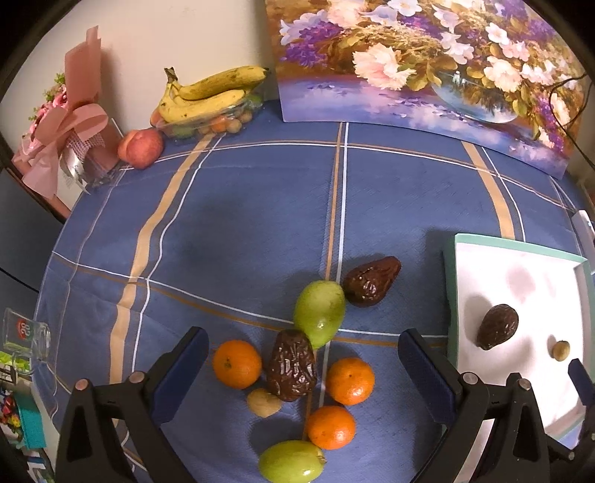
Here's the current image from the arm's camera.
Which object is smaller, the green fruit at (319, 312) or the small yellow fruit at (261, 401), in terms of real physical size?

The small yellow fruit

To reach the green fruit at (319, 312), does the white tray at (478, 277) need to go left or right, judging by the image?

Left

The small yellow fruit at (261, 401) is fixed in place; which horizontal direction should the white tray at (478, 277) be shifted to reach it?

Left

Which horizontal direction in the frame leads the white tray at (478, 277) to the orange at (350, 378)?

Left

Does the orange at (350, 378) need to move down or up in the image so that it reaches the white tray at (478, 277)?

Up

